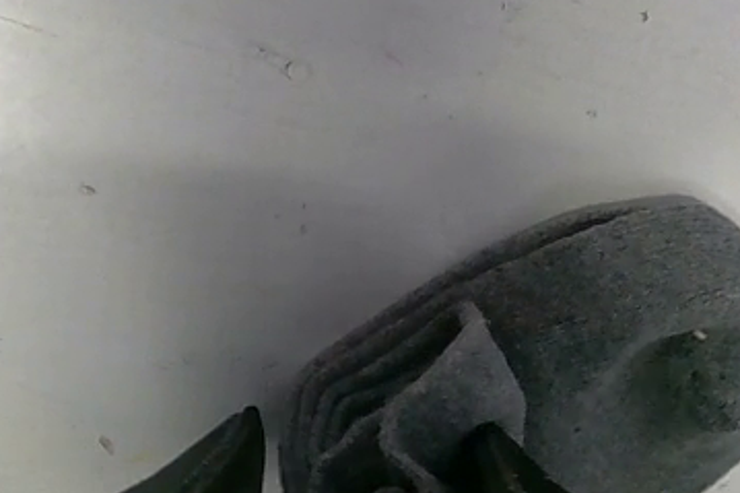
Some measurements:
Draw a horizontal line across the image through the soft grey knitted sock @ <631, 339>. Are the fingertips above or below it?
below
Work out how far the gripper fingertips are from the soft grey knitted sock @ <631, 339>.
approx 54 millimeters
